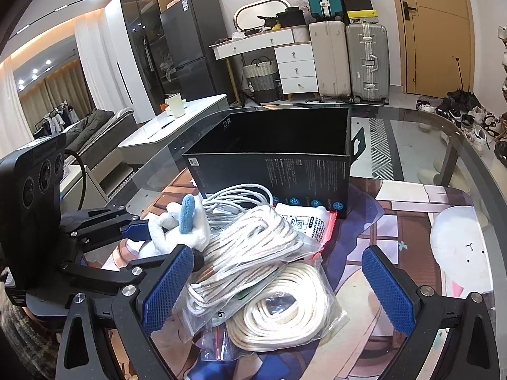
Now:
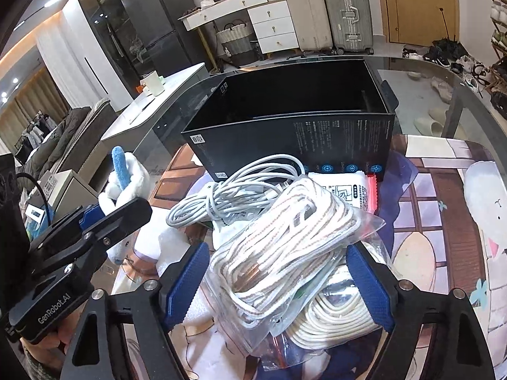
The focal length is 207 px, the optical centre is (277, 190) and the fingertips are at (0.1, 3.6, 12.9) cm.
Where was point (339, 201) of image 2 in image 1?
[287, 224]
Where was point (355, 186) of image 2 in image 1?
[312, 218]
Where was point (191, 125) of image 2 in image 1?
[192, 149]
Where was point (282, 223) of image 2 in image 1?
[238, 237]
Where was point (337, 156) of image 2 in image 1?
[303, 192]
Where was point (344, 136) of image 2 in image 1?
[307, 173]
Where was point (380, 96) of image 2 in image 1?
[346, 141]
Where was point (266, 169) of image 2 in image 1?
[241, 194]
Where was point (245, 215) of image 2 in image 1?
[219, 230]
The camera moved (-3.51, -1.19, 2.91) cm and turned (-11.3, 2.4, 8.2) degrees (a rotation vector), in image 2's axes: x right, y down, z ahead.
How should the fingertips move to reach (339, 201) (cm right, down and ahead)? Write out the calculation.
In image 1: (287, 224)
Lens distortion: small
Without the rotation = (287, 224) rotated by (11.3, -2.4, -8.2) degrees = (280, 182)
Shift in x = 280 − 339 = -59 px
Pixels from centre = 280 − 277 = 3 px
Depth = (focal length × move right − pixels from centre × move ahead) ÷ shift = (207 × (-3.51) − 3 × 2.91) ÷ (-59) = (-726.57 − 8.73) ÷ (-59) = -735.3 ÷ (-59) = 12.5 cm
Right of the camera ≈ 3.9 cm
Down from the camera ≈ 0.7 cm
Offset = (right, down, depth) − fingertips = (3.9, 0.7, 12.5) − (0.1, 3.6, 12.9) = (3.8, -2.9, -0.4) cm
Would closing now pinch that exact spot? no
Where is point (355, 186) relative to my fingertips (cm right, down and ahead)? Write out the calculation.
In image 1: (312, 218)
Lens distortion: small
Without the rotation = (312, 218) rotated by (11.3, -2.4, -8.2) degrees = (304, 172)
Shift in x = 304 − 355 = -51 px
Pixels from centre = 304 − 277 = 27 px
Depth = (focal length × move right − pixels from centre × move ahead) ÷ shift = (207 × (-3.51) − 27 × 2.91) ÷ (-51) = (-726.57 − 78.57) ÷ (-51) = -805.14 ÷ (-51) = 15.8 cm
Right of the camera ≈ 6.3 cm
Down from the camera ≈ -0.3 cm
Offset = (right, down, depth) − fingertips = (6.3, -0.3, 15.8) − (0.1, 3.6, 12.9) = (6.2, -3.9, 2.9) cm
Would closing now pinch that exact spot? no
